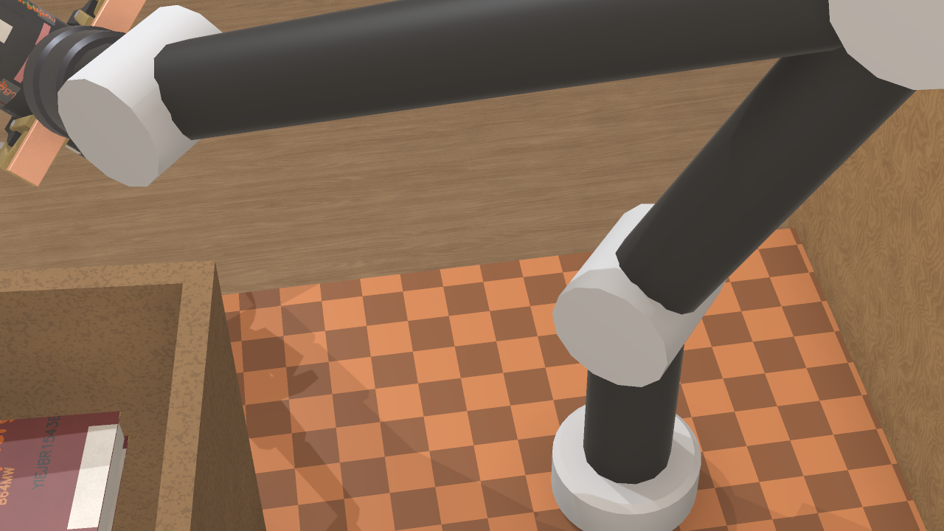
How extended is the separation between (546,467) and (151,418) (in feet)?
0.809

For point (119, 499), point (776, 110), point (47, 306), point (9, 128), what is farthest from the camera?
point (9, 128)

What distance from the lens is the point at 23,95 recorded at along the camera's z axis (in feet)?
3.001

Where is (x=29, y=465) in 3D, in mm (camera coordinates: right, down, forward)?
(-205, 93, 709)

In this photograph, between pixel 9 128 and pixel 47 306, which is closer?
pixel 47 306

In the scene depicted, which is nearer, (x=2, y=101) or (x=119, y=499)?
(x=119, y=499)

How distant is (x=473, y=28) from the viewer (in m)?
0.643

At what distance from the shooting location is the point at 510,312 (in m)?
0.988

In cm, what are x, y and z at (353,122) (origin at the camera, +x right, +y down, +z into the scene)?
(-17.5, -21.1, 225.8)

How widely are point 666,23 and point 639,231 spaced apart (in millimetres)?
152

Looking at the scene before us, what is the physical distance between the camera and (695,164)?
686 mm

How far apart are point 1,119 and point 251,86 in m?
1.683

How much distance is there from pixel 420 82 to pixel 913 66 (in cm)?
21.2

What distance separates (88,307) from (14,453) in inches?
3.06

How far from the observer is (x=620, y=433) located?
2.679 ft

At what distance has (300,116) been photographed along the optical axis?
709 millimetres

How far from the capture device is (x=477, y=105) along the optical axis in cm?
228.1

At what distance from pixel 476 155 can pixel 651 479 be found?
1383mm

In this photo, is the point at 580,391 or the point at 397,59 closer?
the point at 397,59

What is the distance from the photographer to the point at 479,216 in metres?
2.112

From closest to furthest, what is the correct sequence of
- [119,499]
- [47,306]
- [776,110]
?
[776,110], [47,306], [119,499]

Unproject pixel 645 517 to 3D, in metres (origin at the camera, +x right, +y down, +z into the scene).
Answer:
(0.096, 0.139, 0.841)

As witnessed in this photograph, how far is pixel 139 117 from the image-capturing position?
725 mm
